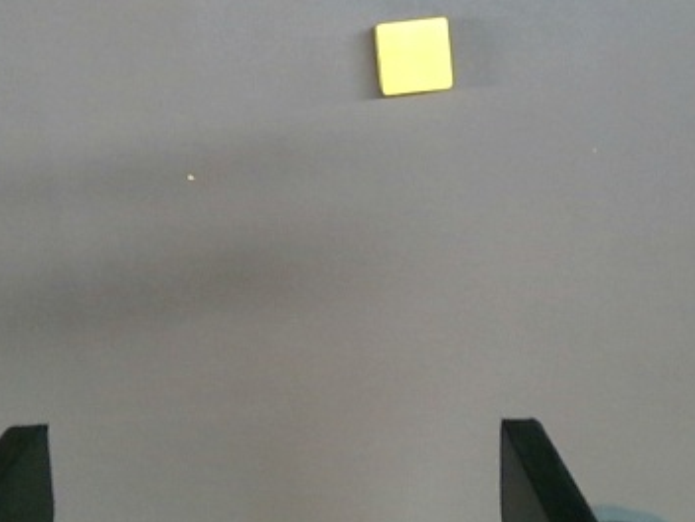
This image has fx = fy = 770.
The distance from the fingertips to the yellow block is 16 in.
